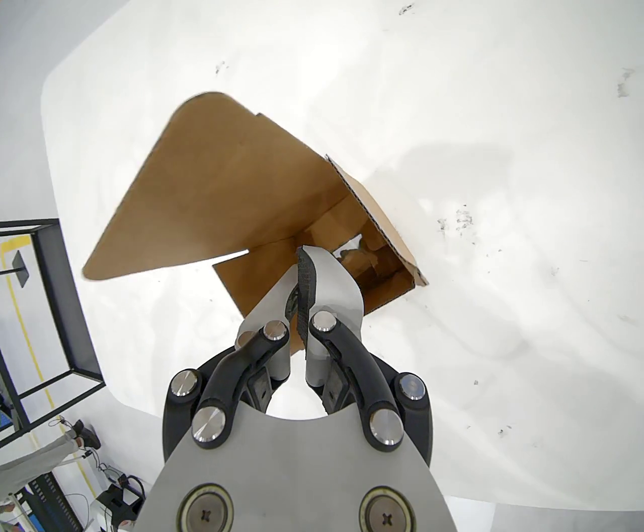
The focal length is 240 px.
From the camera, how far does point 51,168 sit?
364 mm

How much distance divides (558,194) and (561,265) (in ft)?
0.170

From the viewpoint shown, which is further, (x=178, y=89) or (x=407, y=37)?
(x=178, y=89)

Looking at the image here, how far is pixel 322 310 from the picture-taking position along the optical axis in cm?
9.1

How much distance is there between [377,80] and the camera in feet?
0.610

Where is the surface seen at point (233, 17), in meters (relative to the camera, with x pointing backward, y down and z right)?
(-0.217, -0.231, -0.072)

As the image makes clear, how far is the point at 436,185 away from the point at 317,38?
160 mm

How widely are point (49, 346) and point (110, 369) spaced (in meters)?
2.255

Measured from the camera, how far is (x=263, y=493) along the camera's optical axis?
0.156ft

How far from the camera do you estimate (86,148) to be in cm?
32.4

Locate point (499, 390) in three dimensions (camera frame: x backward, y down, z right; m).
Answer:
(-0.195, 0.113, 0.164)

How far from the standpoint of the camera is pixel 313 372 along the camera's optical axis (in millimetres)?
90

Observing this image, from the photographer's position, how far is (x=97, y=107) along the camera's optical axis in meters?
0.303

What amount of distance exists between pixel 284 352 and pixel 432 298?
6.52 inches

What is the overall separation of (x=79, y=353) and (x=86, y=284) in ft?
3.394

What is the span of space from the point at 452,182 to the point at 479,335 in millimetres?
128

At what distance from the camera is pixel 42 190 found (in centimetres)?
152.5

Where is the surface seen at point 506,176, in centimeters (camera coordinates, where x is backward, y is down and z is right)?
(-16.7, -6.1, 14.5)

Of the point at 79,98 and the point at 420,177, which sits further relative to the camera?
the point at 79,98

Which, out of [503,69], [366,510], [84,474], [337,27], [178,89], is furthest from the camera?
[84,474]

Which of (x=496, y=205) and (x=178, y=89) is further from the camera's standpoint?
(x=178, y=89)

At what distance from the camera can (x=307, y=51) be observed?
0.658 feet

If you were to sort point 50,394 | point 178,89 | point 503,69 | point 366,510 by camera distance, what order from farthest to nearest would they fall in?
1. point 50,394
2. point 178,89
3. point 503,69
4. point 366,510
